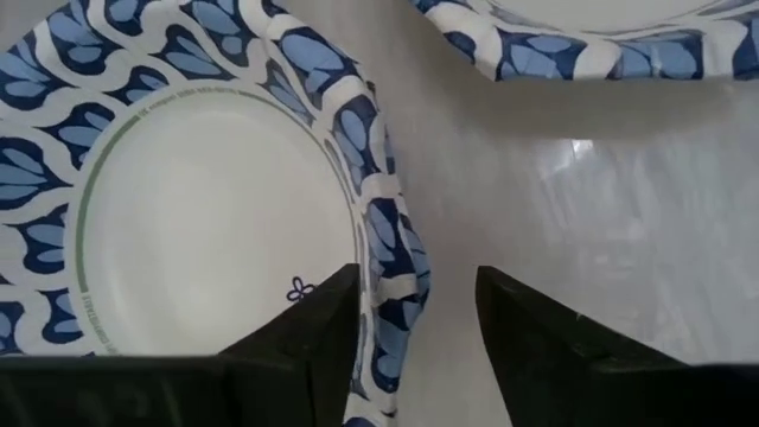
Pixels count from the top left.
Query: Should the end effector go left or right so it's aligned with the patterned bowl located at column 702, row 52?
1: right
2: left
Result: 1
